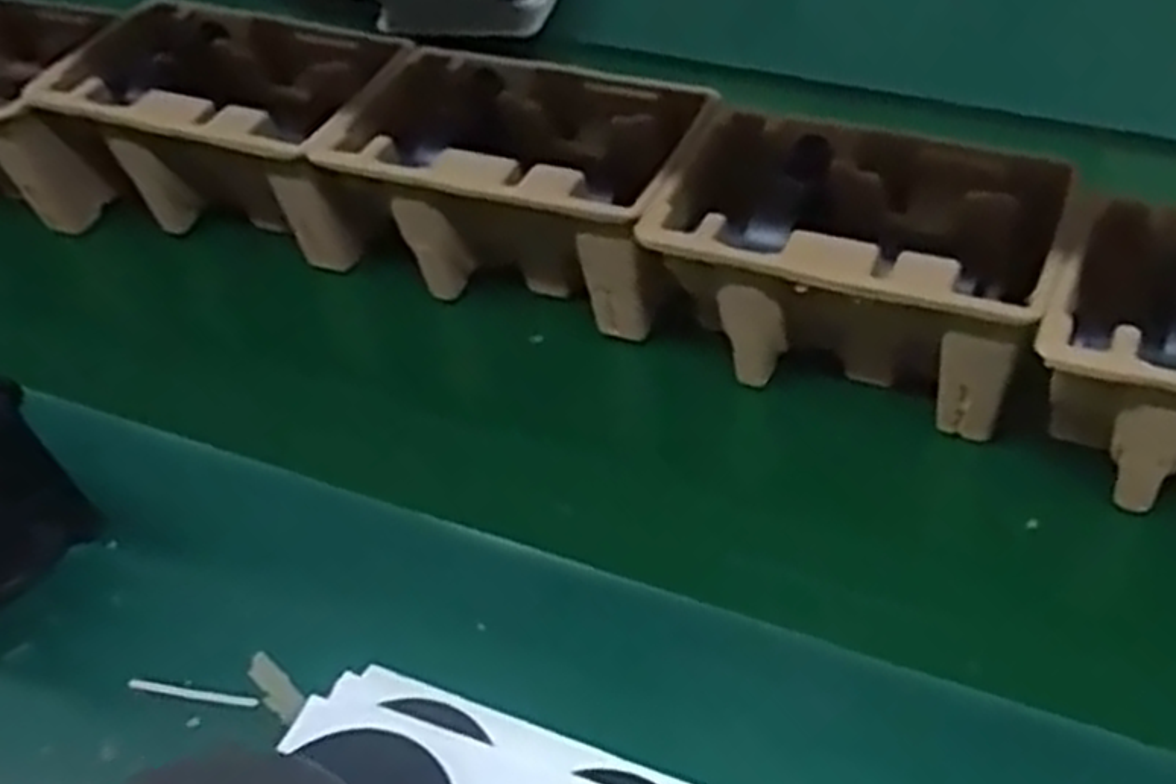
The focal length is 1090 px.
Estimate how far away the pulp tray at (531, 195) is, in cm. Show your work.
Edge pixels: (312, 140), (642, 213)
Real size ≈ 22.1 cm
Size in pixels = √((642 − 312)² + (213 − 140)²) = 338 px
Distance = focal length × real size ÷ size in pixels = 1090 × 22.1 ÷ 338 = 71.3 cm
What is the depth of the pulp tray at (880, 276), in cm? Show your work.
Edge pixels: (643, 212), (1044, 309)
Real size ≈ 24.8 cm
Size in pixels = √((1044 − 643)² + (309 − 212)²) = 413 px
Distance = focal length × real size ÷ size in pixels = 1090 × 24.8 ÷ 413 = 65.5 cm
